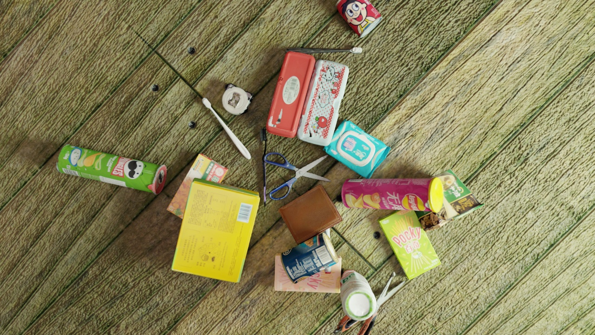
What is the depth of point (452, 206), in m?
0.902
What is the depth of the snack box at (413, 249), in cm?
100.3
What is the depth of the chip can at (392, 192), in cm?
92.5
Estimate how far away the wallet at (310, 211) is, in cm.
99.4
